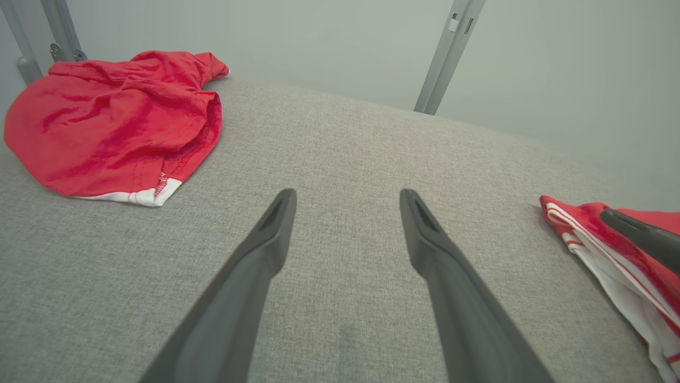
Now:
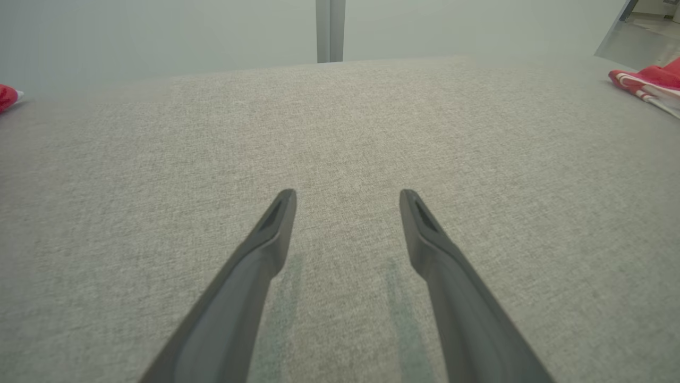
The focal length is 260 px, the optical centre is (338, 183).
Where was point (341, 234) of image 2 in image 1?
hidden
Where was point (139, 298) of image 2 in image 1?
[306, 207]
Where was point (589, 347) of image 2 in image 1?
[560, 344]
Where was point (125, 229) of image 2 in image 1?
[299, 172]
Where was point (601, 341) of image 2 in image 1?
[570, 346]
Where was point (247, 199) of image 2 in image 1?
[367, 182]
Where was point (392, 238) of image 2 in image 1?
[450, 235]
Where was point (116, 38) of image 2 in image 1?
[277, 48]
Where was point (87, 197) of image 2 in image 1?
[279, 148]
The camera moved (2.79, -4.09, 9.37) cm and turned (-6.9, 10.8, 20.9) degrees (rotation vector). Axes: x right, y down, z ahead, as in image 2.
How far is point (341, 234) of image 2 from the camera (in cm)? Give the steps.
In image 1: hidden, so can't triangulate
Depth ≈ 13.8 cm
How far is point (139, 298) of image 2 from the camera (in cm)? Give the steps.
In image 1: (306, 207)
Lens distortion: small
Corrected for the turn = (306, 207) rotated by (6.9, -10.8, -20.9) degrees = (261, 196)
Parallax in x = 261 - 139 = 122 px
Pixels from centre = 261 - 338 = -77 px
Depth = (focal length × move right - pixels from centre × move ahead) / parallax = (260 × 2.79 - (-77) × 9.37) / 122 = (725.4 - (-721.49)) / 122 = 1446.89 / 122 = 11.9 cm
